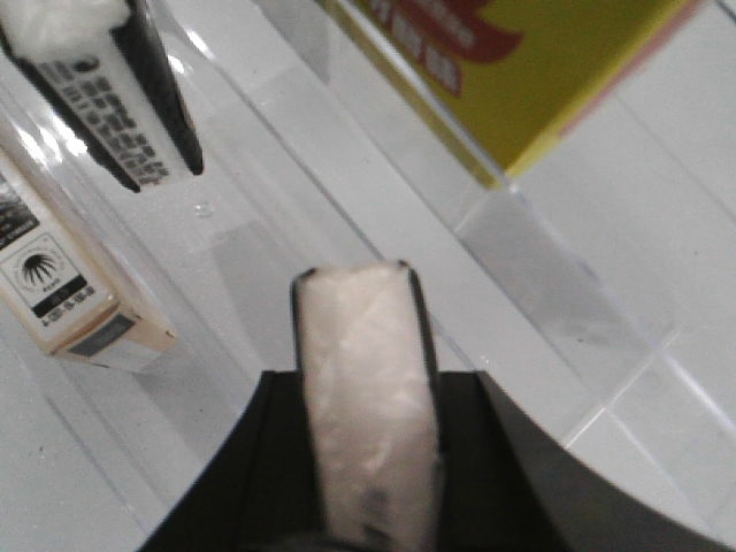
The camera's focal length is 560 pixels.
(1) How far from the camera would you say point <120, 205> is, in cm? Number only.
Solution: 24.5
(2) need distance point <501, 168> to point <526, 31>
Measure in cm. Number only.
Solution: 3.1
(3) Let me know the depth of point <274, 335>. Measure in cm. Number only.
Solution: 24.5
